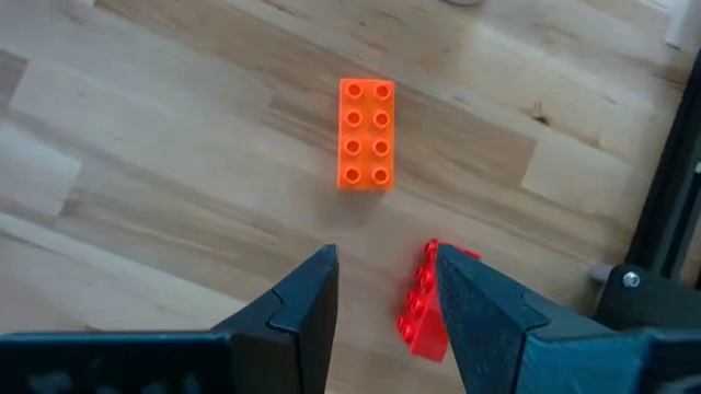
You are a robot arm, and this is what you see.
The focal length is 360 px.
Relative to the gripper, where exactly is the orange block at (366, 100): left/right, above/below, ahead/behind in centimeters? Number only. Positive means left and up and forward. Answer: +0.6, +3.7, +11.7
